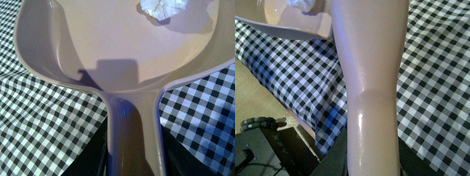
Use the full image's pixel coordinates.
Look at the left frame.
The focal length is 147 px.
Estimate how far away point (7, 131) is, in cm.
27.8
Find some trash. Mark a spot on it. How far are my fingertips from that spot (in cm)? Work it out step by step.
Where the fingertips would meet: at (130, 121), depth ≈ 10.2 cm
Trash: at (163, 7), depth ≈ 15.6 cm
Ahead = object depth − fingertip depth = 15.6 − 10.2 = 5.4 cm
Right of the fingertips ≈ 4.1 cm
Down from the fingertips ≈ -11.0 cm
Straight-line distance = √(ahead² + right² + down²) = √(5.4² + 4.1² + (-11.0)²) = 12.9 cm
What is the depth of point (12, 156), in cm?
25.6
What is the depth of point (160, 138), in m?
0.075
